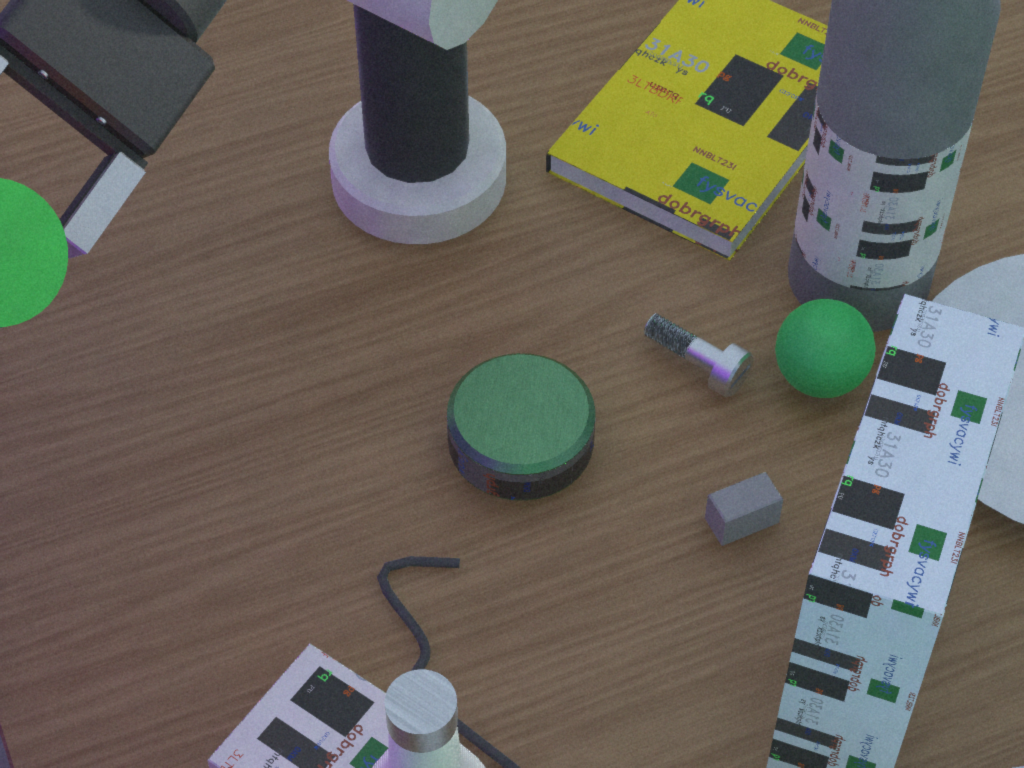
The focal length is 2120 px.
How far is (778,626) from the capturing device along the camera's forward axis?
1163mm

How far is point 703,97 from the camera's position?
1373 millimetres

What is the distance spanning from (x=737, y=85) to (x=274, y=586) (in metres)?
0.461

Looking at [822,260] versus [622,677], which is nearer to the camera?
[622,677]

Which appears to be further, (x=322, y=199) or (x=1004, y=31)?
(x=1004, y=31)

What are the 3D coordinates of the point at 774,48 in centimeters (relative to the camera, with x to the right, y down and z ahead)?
(17.3, -22.2, 140.0)

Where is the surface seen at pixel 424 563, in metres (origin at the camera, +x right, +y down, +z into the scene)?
(-0.049, 0.100, 1.182)

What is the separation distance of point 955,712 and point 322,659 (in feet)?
1.111

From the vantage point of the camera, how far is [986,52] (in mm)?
1120

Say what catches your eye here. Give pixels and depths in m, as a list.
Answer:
- block (743, 508): 1.177 m
- can (521, 426): 1.200 m

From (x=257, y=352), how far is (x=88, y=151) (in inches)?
7.99

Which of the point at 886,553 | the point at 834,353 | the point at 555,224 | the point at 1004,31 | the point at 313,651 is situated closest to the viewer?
the point at 886,553

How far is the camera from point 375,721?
1.099m

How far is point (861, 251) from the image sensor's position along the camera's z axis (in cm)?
122.5

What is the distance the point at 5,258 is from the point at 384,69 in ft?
1.303

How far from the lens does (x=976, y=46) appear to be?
1.103 meters

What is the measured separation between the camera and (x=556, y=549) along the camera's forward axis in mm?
1192

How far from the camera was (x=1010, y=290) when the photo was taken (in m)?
1.283
